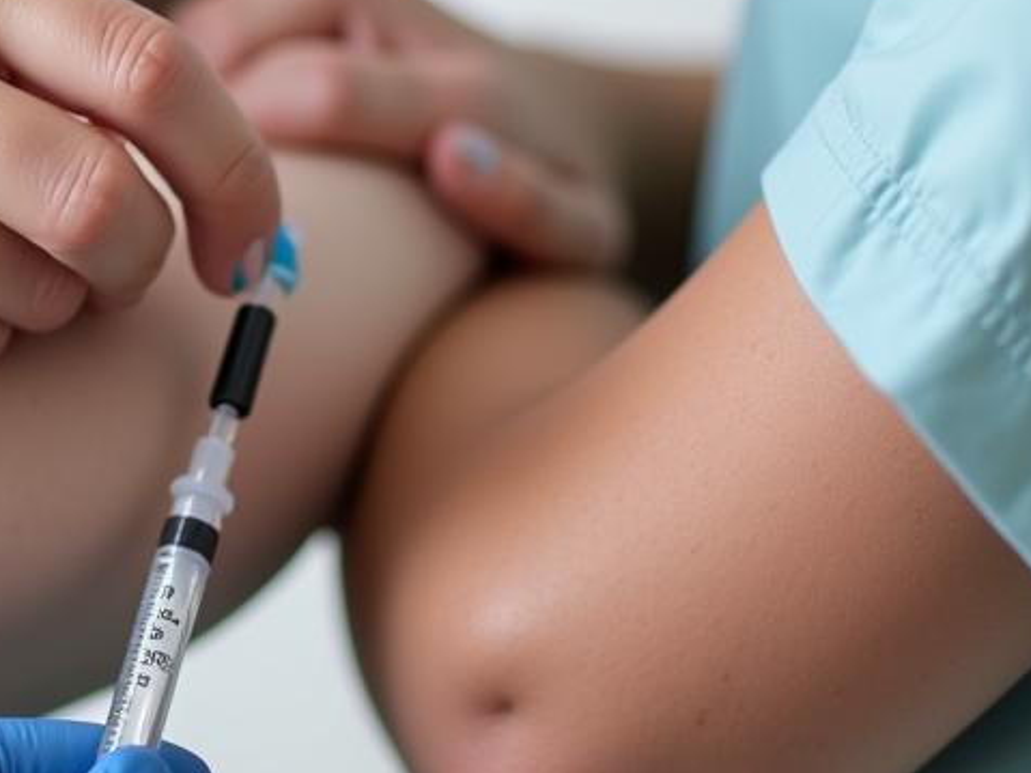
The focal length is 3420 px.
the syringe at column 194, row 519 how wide roughly 0.4 in
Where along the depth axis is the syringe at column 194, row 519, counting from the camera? roughly 26.6 in
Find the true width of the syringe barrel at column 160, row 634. roughly 0.5 in
